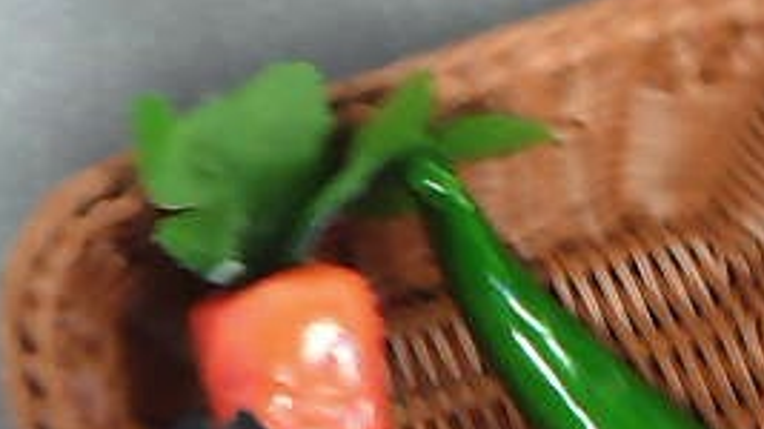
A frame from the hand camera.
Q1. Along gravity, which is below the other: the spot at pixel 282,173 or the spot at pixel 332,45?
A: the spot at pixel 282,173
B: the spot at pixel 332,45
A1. B

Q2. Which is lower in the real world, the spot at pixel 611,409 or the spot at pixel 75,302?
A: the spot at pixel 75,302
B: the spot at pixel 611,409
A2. B

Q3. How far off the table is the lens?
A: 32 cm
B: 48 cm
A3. A

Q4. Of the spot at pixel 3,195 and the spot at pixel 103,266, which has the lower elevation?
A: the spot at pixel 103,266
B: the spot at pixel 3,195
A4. B

